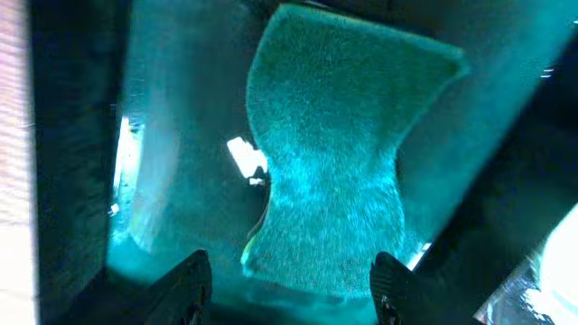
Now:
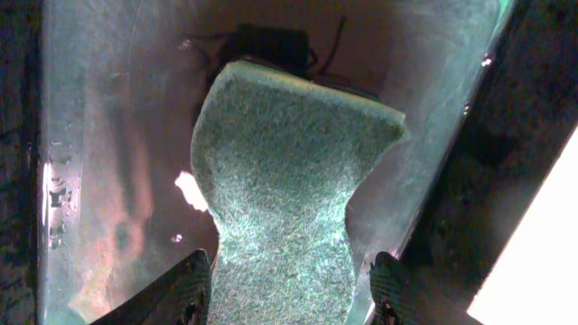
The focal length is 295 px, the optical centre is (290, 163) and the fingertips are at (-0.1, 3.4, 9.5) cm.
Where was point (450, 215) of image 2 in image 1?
[511, 180]
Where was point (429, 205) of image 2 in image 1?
[487, 171]
